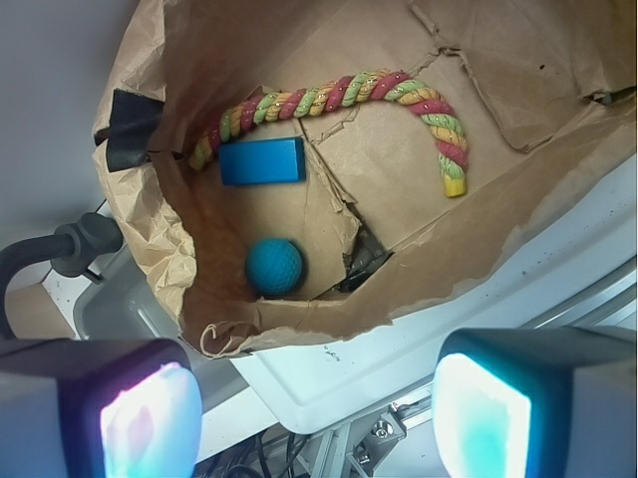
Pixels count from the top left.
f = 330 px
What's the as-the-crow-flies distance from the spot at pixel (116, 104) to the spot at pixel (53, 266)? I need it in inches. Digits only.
8.4
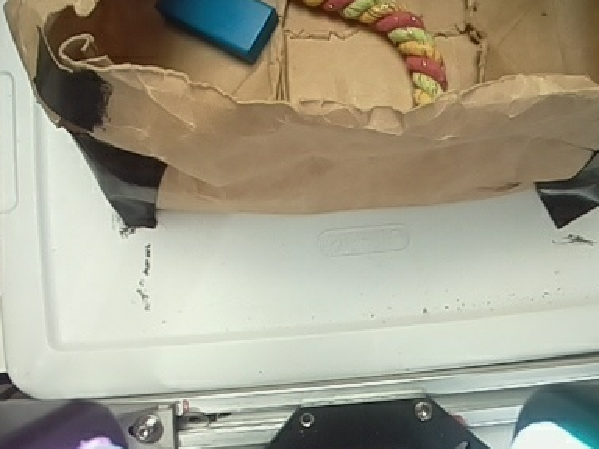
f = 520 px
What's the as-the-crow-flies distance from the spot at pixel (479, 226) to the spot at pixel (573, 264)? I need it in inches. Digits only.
2.2
